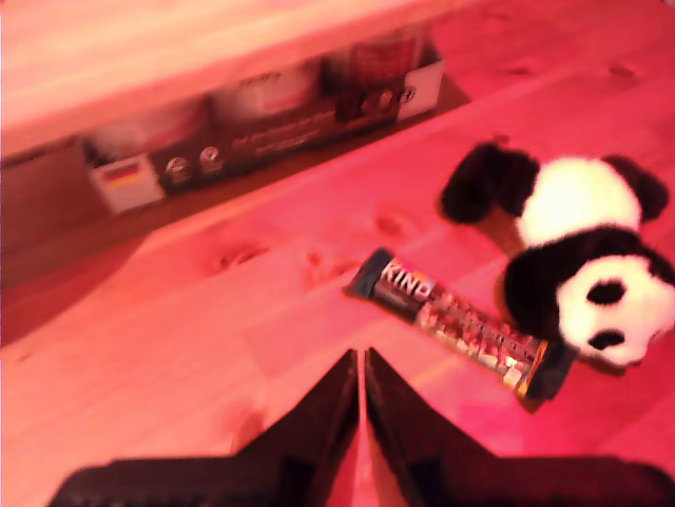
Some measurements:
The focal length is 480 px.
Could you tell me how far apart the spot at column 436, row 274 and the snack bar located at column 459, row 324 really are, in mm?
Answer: 52 millimetres
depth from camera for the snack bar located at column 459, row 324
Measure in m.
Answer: 0.336 metres
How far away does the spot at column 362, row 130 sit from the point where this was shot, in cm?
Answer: 45.3 centimetres
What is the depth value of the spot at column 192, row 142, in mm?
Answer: 377 millimetres
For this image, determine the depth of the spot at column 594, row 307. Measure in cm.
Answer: 30.9 centimetres
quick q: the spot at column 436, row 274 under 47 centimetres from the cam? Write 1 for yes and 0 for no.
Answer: 1
